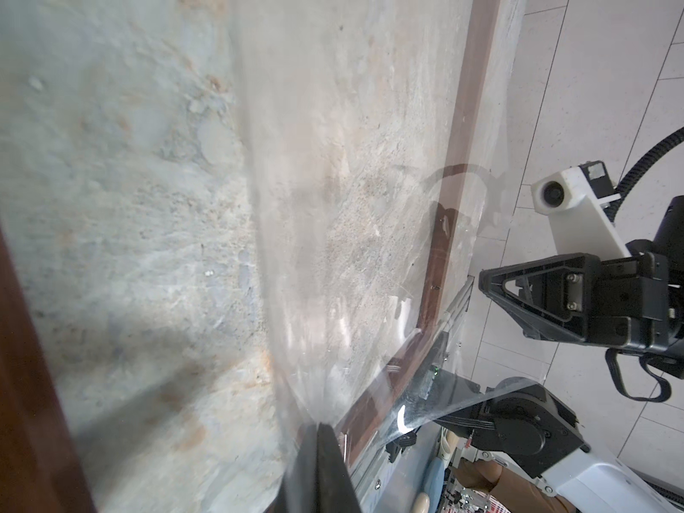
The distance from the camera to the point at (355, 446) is 0.214 m.
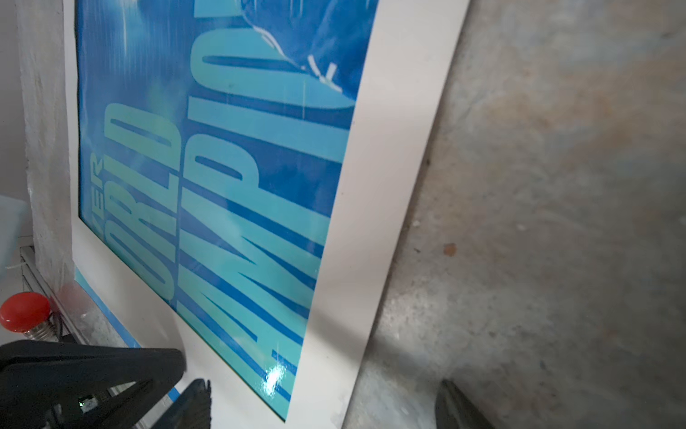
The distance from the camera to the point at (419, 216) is 0.095 m.
